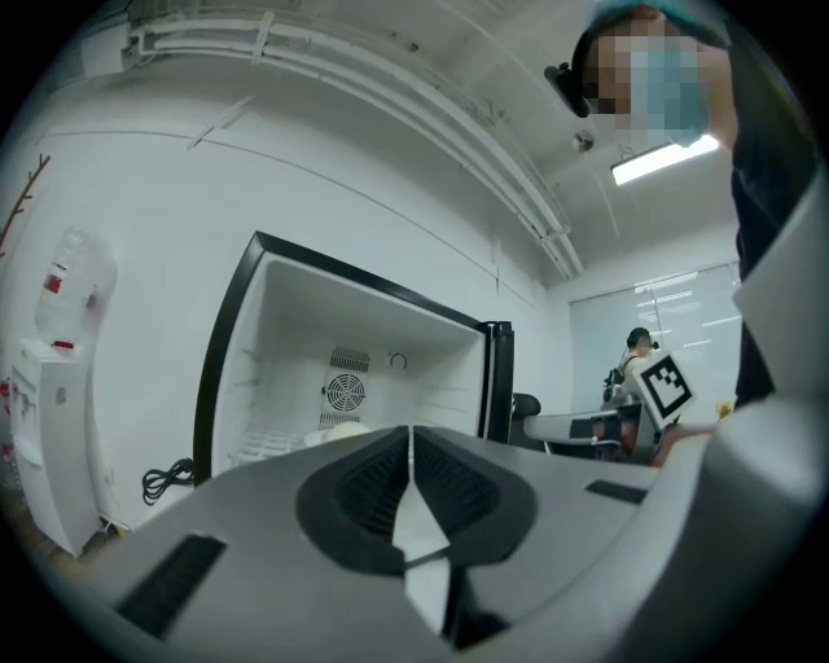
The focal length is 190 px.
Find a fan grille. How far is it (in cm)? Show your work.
Pixel: (346, 393)
Edge pixels: (345, 374), (345, 411)
Apparent size = 411 - 374 = 37 px
Physical size ≈ 7.9 cm
Distance = focal length * physical size / apparent size = 190 * 7.9 / 37 = 40.6 cm
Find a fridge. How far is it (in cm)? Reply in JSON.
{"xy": [317, 343], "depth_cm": 38.8}
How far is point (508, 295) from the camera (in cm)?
171.6
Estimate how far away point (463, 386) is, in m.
0.367
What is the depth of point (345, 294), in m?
0.258
